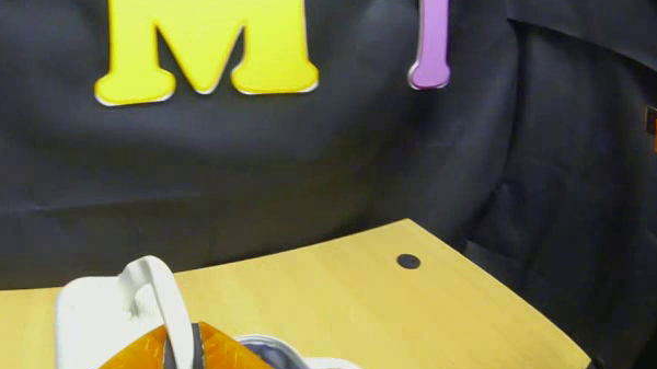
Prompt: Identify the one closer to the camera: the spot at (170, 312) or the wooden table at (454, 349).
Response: the spot at (170, 312)

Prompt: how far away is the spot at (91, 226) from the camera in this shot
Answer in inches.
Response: 17.0 in

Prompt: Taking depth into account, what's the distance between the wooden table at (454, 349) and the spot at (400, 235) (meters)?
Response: 0.337 m

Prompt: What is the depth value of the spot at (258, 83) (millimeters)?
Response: 486 mm

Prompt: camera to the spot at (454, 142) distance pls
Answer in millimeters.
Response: 800 mm

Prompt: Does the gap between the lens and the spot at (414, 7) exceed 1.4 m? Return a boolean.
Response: false

